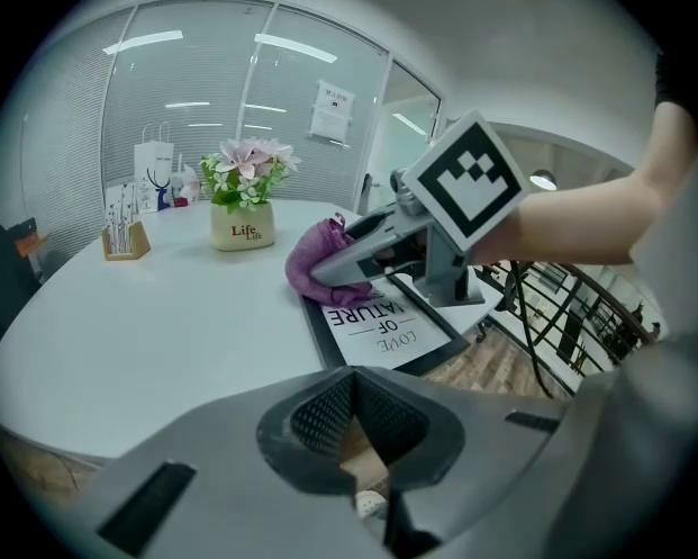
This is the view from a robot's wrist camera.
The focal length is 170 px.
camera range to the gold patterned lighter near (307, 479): not in view
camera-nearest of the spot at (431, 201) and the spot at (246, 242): the spot at (431, 201)
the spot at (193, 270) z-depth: 195 mm
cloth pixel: (301, 263)
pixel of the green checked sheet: not found
